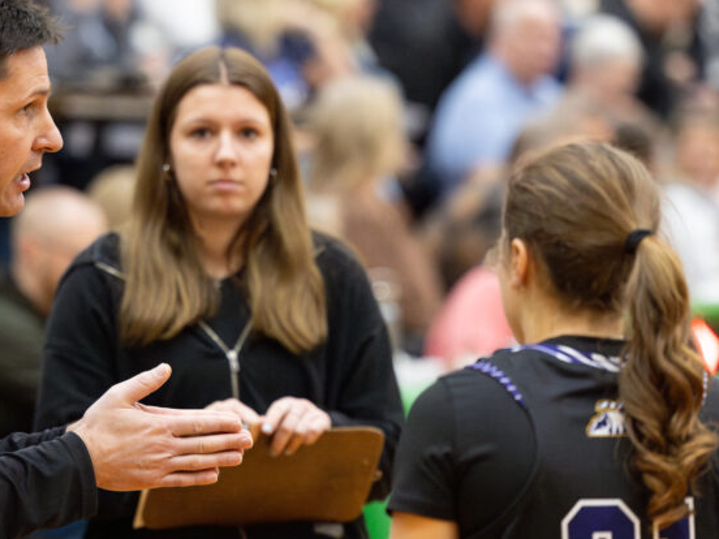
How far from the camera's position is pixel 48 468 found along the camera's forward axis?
5.34 m

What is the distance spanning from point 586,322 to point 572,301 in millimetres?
47

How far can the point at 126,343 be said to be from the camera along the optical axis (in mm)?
7146

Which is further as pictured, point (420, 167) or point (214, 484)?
point (420, 167)

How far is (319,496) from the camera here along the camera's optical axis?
23.0 ft

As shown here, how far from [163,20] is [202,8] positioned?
0.49 metres

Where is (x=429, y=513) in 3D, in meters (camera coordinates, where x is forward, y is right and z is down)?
(5.33, 0.12, 0.41)

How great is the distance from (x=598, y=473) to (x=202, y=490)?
5.16 ft

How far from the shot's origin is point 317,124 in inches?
601

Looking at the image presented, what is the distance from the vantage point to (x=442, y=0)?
20860 millimetres

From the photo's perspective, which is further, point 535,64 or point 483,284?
point 535,64

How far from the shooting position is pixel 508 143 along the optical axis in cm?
1840

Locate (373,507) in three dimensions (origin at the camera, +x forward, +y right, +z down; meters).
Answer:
(9.94, 0.04, 0.74)

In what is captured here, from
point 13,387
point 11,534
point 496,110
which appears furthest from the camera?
point 496,110

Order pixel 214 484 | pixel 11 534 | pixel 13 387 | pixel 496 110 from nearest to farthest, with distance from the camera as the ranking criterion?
1. pixel 11 534
2. pixel 214 484
3. pixel 13 387
4. pixel 496 110

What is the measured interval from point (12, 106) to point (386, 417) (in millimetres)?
2058

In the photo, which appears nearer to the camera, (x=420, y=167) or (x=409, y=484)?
(x=409, y=484)

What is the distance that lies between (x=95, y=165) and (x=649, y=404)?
10188 mm

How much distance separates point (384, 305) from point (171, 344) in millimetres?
6917

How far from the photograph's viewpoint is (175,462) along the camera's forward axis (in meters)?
5.41

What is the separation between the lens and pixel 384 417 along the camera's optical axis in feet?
24.4

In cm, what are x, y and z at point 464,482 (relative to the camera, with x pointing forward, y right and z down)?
(533, 18, 36)

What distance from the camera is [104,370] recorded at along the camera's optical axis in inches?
282
